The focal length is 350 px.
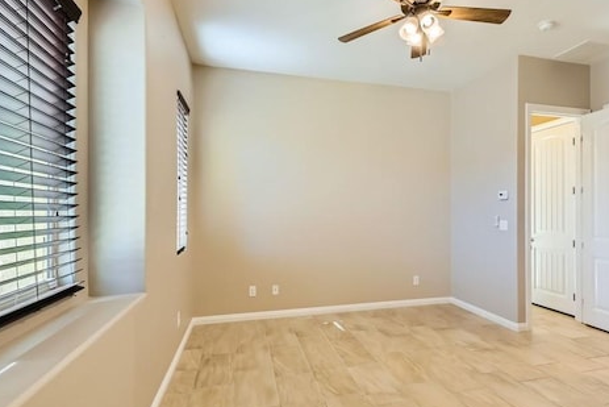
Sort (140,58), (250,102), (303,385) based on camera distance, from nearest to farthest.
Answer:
(140,58) < (303,385) < (250,102)

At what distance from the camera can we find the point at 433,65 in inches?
152

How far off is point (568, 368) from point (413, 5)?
2.94 metres

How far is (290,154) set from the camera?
14.1ft

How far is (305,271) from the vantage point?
4.27 meters

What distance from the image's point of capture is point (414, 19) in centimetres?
238

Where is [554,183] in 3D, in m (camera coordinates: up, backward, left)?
(0.25, -4.17, -3.15)

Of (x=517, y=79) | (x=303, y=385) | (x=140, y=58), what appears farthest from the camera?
(x=517, y=79)

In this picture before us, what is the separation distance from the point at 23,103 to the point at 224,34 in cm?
231

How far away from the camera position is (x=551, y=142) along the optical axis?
423 cm

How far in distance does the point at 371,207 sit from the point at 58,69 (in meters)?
3.43

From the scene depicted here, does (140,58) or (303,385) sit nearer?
(140,58)

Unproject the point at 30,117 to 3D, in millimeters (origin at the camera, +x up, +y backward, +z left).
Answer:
(318, -1482, 1023)

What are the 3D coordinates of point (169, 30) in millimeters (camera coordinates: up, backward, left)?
(1245, -2770, 960)

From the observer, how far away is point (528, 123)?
3.53m

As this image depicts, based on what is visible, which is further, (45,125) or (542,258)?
(542,258)

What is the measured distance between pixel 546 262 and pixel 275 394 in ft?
12.7

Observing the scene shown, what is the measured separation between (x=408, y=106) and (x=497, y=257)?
87.0 inches

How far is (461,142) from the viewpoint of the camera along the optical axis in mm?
4487

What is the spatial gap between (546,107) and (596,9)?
107cm

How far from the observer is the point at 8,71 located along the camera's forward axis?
1.36 metres

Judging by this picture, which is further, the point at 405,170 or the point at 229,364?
the point at 405,170

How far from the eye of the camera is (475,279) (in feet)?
13.6
